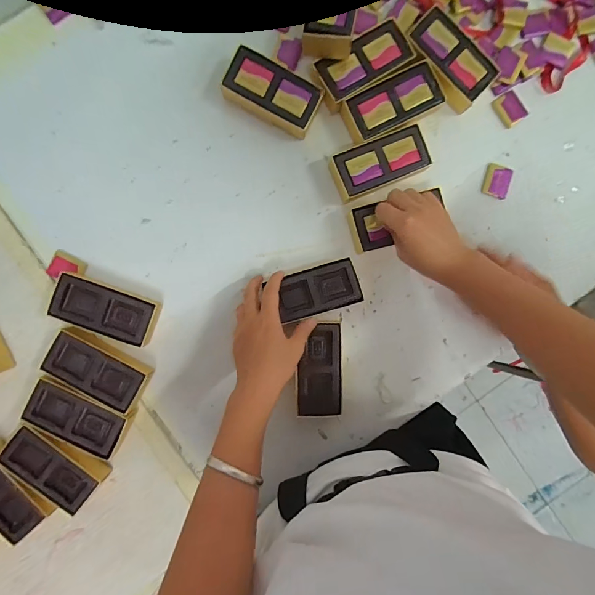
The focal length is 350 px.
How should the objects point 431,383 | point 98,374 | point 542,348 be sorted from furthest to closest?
point 431,383 > point 98,374 > point 542,348

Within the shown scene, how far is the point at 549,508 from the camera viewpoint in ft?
4.018

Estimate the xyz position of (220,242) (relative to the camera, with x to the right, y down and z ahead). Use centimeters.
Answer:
(-9.8, -7.0, 44.7)

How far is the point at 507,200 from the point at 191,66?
441 mm

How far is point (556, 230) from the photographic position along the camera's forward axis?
18.37 inches

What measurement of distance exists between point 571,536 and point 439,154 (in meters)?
1.436

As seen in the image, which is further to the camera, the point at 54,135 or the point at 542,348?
the point at 54,135

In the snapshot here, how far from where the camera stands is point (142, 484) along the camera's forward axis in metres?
0.457

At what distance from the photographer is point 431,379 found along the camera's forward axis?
467 millimetres

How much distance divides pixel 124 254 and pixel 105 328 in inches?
3.73

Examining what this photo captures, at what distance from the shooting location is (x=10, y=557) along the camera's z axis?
1.441 ft

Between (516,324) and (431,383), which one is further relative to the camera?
(431,383)

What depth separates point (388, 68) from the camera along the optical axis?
0.426 metres

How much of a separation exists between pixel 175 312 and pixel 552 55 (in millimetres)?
584

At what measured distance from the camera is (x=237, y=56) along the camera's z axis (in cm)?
41.3

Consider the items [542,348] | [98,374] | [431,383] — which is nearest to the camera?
[542,348]

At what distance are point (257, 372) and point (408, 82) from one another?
1.270ft

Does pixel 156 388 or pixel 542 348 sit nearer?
pixel 542 348

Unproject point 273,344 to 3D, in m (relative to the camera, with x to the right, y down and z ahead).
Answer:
(-0.025, 0.049, 0.373)

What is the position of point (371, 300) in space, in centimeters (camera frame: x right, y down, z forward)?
(9.6, 0.4, 45.8)

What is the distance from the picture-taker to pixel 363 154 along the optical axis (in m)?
0.425

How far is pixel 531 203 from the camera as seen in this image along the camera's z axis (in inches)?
18.28

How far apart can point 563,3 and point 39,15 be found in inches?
25.84
